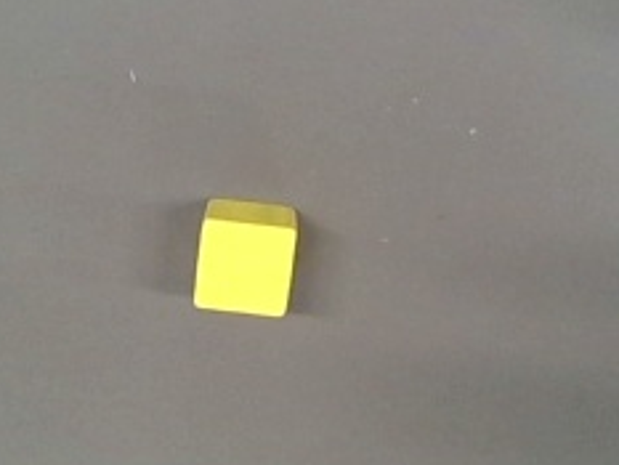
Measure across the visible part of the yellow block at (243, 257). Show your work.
True span ≈ 4.8 cm
Edges: (201, 252), (294, 263)
Span in the image = √((294 − 201)² + (263 − 252)²) = 94 px
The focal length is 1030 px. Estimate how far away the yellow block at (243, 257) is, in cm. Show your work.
Distance from the camera = focal length × true span ÷ span in the image = 1030 × 4.8 ÷ 94 = 52.6 cm
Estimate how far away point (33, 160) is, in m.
0.584
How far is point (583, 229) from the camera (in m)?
0.583
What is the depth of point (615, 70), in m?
0.565
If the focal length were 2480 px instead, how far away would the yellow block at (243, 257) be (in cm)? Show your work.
Distance from the camera = focal length × true span ÷ span in the image = 2480 × 4.8 ÷ 94 = 126.6 cm
